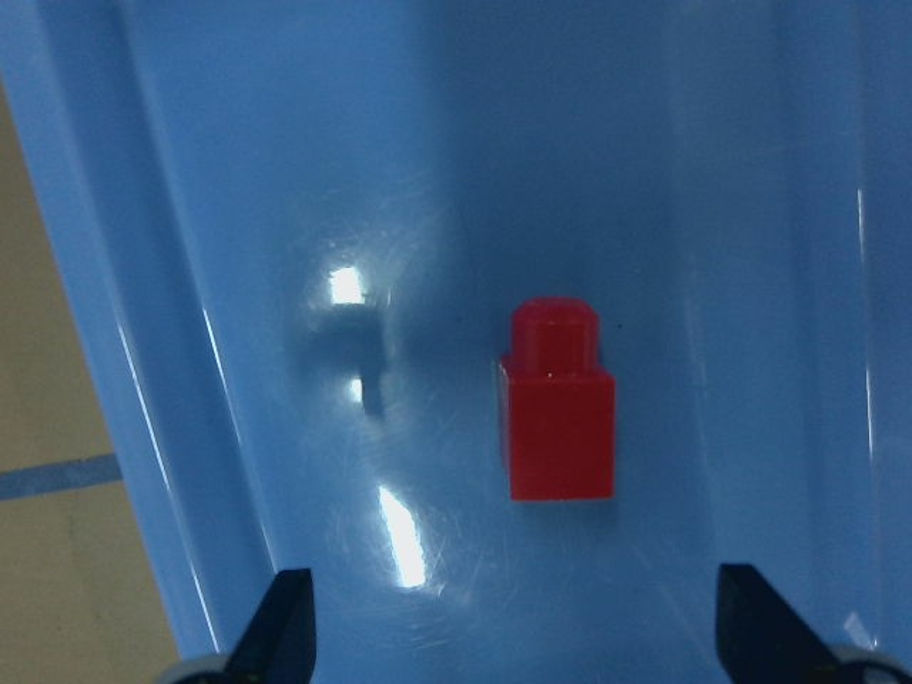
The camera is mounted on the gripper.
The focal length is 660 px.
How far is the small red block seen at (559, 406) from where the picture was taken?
8 in.
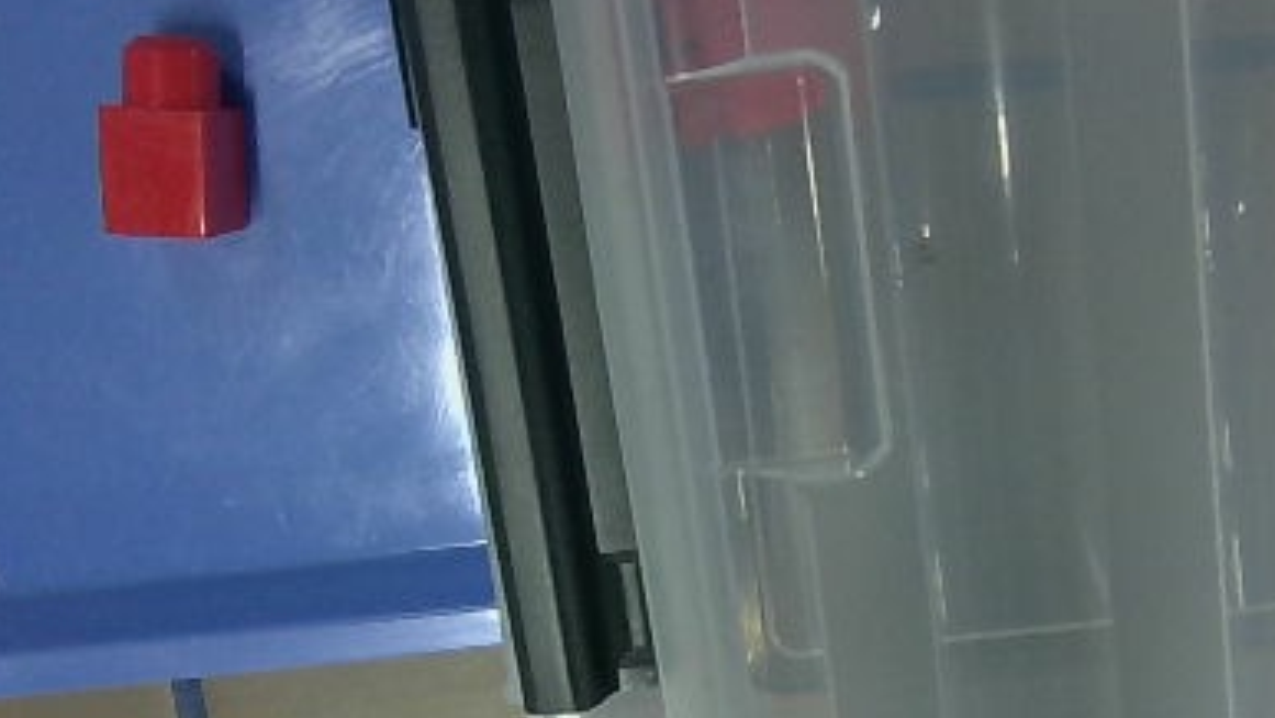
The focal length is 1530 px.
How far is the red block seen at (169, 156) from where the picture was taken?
17 in.
